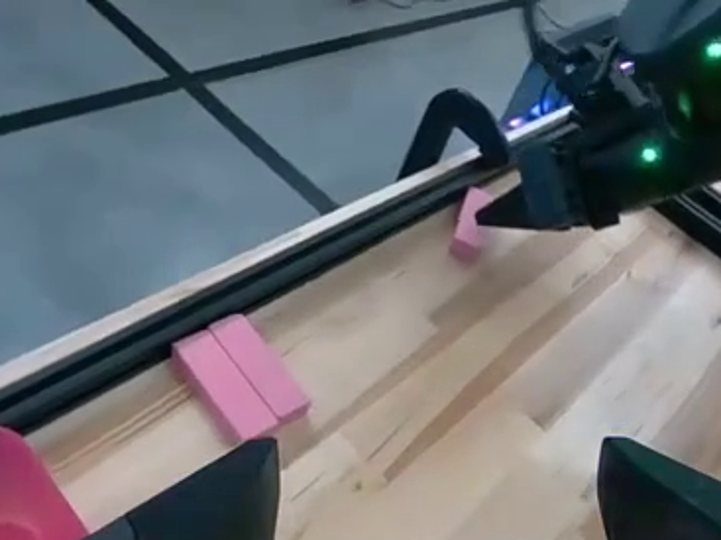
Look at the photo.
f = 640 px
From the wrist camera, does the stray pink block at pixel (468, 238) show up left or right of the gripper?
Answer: right
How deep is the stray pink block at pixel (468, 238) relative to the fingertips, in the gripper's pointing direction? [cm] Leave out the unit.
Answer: 41.5
